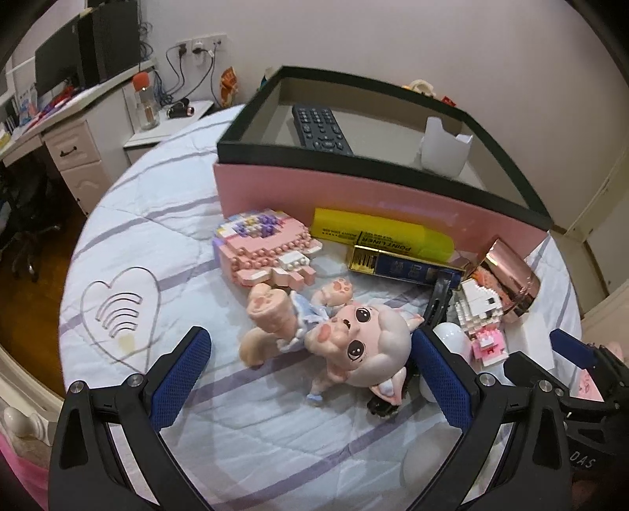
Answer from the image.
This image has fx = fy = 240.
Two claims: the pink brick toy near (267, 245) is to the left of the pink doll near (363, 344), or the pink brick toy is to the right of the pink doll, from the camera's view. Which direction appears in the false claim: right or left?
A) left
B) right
B)
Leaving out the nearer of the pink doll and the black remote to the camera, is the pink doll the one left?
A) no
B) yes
A)
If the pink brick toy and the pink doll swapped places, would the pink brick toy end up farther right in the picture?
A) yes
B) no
A)
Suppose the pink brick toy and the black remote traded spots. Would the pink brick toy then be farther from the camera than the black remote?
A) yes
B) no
A)
